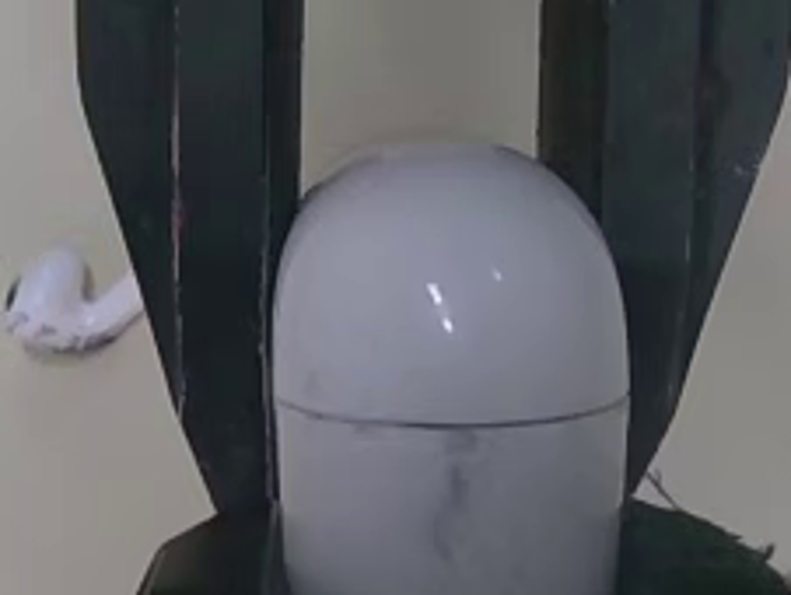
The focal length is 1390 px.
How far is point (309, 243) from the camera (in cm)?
8.1
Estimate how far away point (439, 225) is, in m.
0.077
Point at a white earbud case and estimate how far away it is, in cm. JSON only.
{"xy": [446, 512], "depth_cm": 7.6}
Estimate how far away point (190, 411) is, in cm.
9.9
